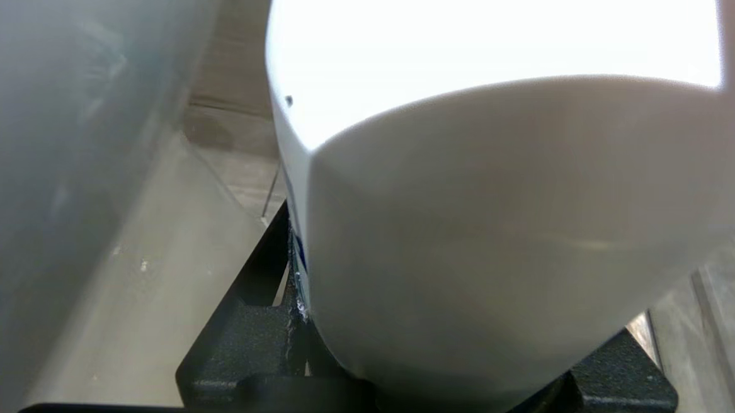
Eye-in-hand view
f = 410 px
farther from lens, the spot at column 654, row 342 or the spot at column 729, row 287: The spot at column 729, row 287
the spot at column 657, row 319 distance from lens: 37.0 cm
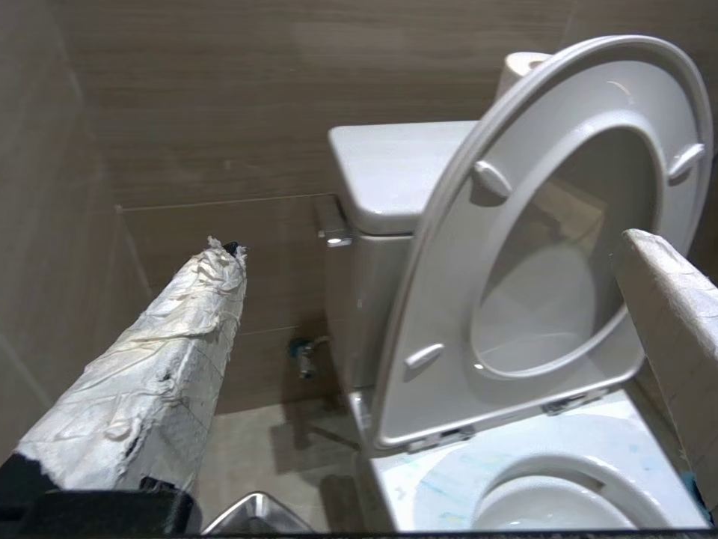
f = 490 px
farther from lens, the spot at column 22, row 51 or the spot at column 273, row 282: The spot at column 273, row 282
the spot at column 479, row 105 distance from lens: 70.5 cm
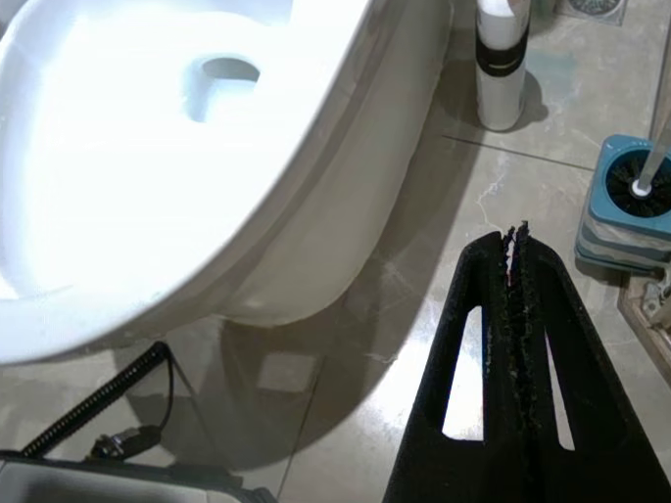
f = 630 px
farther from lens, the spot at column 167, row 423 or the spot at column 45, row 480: The spot at column 167, row 423
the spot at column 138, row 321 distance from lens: 42.6 cm
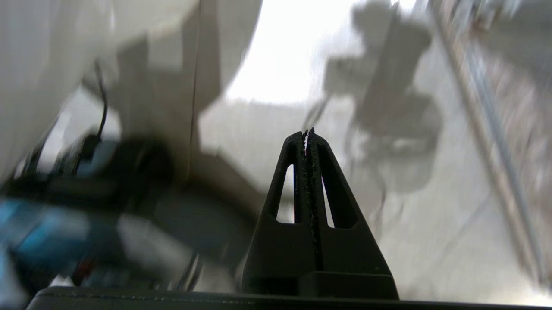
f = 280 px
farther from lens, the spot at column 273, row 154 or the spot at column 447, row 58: The spot at column 273, row 154
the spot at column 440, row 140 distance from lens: 47.7 cm
